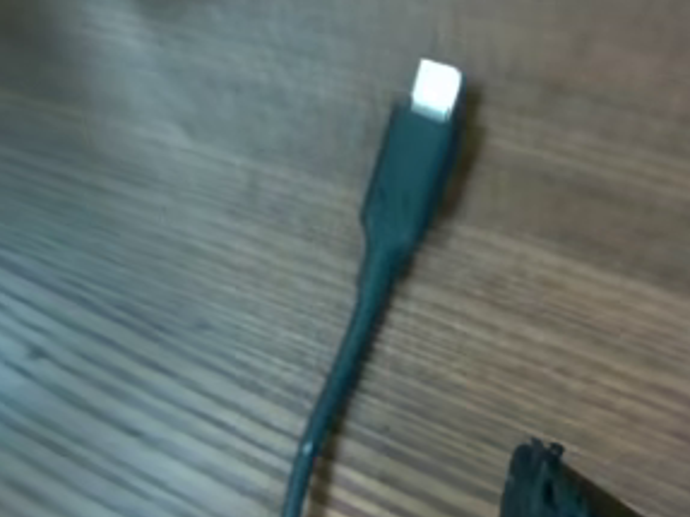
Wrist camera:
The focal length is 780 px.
- farther object (the spot at pixel (x=506, y=371) | the spot at pixel (x=157, y=381)): spot at pixel (x=157, y=381)
- deeper of the spot at pixel (x=655, y=306) and the spot at pixel (x=248, y=477): spot at pixel (x=248, y=477)
- the spot at pixel (x=10, y=489) minus the metal-tipped plug near (x=433, y=87) depth (centimeters): 4.9
